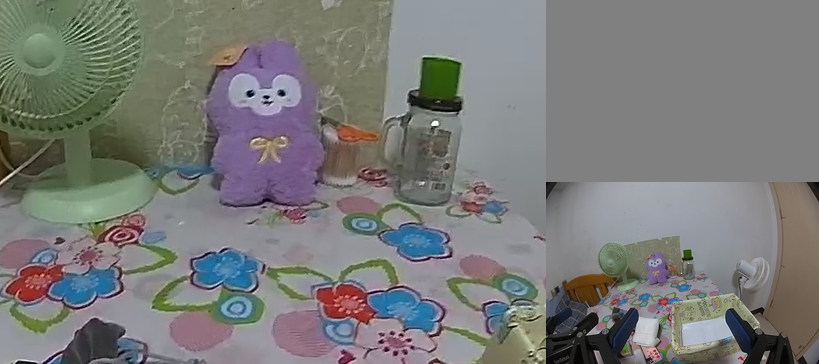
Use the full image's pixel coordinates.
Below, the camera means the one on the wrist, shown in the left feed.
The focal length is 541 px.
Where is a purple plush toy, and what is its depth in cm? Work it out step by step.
Location: (264, 136)
Edge pixels: (210, 129), (321, 120)
Span in the image = √((321 - 210)² + (129 - 120)²) = 111 px
Actual span ≈ 14.4 cm
Distance from the camera = focal length × actual span / span in the image = 541 × 14.4 / 111 = 70.2 cm
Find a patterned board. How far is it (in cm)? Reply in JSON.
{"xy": [264, 31], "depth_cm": 71.9}
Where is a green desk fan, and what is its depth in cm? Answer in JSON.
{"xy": [49, 92], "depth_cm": 50.2}
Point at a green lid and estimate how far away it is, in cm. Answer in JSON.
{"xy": [440, 80], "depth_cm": 63.5}
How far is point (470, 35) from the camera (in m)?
0.747
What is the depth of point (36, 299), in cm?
46.0
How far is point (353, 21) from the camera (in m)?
0.725
